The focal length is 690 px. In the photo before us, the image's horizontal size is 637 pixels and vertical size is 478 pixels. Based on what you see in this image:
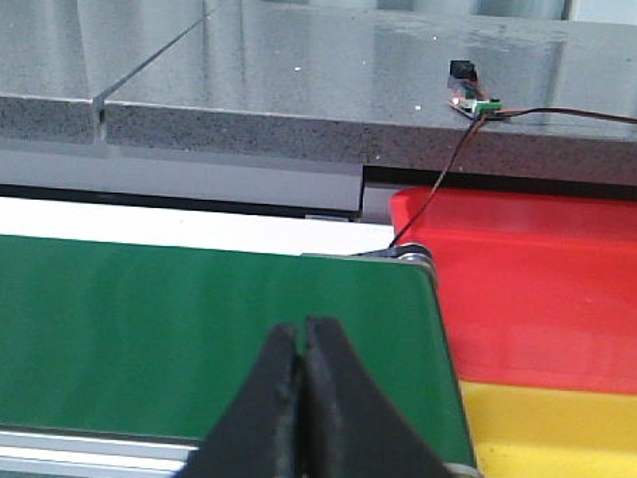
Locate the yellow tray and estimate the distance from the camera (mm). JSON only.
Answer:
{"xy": [612, 457], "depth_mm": 373}

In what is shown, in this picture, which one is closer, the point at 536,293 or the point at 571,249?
the point at 536,293

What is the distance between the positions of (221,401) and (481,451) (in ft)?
0.502

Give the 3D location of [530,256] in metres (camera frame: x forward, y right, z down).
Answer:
(0.568, 0.171, 0.014)

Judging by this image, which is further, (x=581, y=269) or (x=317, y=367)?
(x=581, y=269)

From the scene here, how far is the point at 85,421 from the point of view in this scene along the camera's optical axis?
0.277 m

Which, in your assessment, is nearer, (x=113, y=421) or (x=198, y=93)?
(x=113, y=421)

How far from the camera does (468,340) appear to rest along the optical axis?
456 millimetres

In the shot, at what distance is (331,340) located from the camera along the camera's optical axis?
105 mm

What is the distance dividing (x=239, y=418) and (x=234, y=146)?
0.497m

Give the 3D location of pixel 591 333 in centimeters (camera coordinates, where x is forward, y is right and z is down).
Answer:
(47.9, 18.2, 6.3)

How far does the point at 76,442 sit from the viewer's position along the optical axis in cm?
27.2

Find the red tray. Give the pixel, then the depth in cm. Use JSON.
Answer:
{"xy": [584, 288], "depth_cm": 53.0}

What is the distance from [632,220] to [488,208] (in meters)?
0.117

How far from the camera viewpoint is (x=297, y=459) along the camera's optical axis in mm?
83

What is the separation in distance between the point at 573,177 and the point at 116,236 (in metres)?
0.372

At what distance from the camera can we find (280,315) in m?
0.348

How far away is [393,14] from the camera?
3.469 feet

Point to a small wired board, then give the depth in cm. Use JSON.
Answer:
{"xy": [474, 101], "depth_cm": 57.5}

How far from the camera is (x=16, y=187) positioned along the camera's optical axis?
2.001 ft
